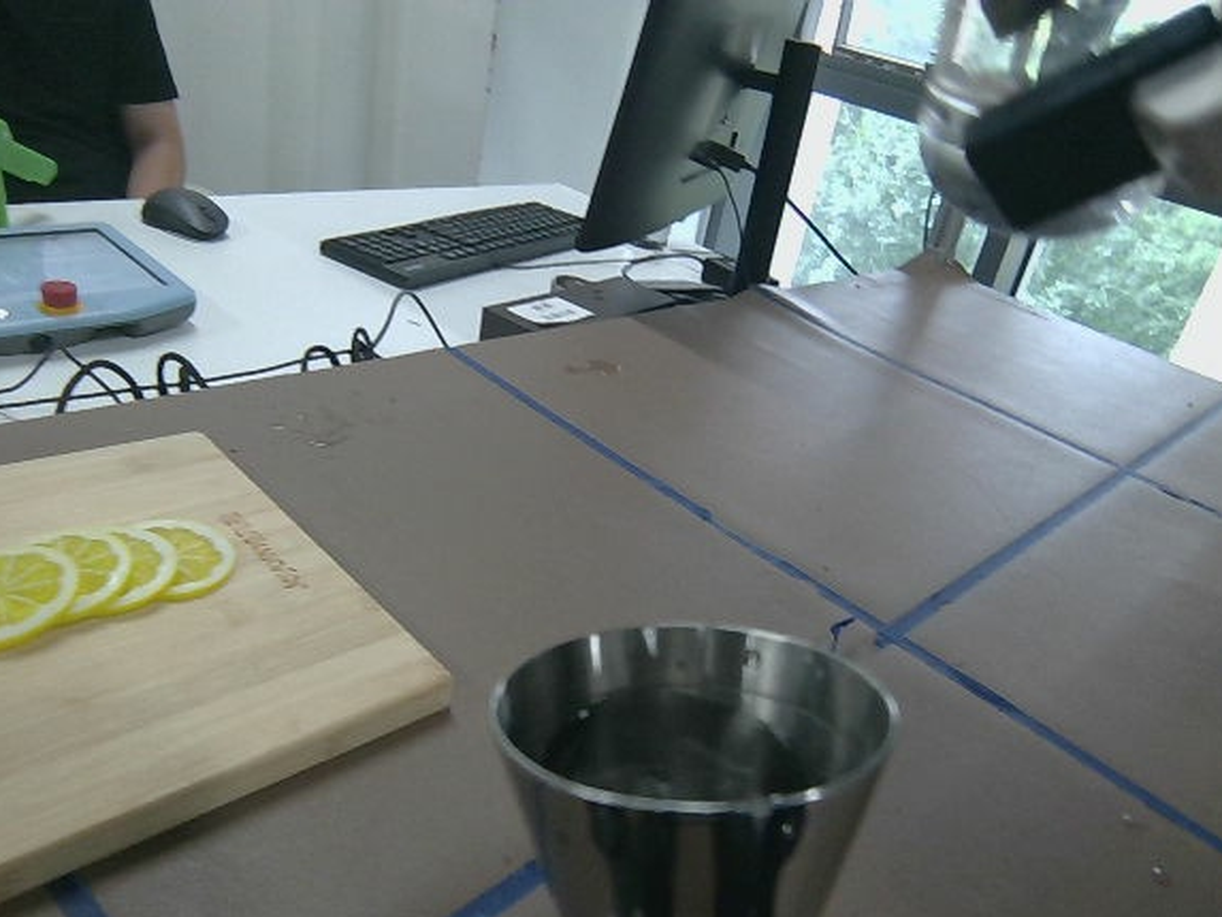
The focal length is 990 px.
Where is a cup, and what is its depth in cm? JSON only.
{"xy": [696, 766], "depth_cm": 13.9}
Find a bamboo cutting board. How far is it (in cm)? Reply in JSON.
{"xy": [71, 745], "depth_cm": 35.1}
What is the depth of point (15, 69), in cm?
135.0
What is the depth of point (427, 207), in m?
1.419
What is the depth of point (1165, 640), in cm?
59.6
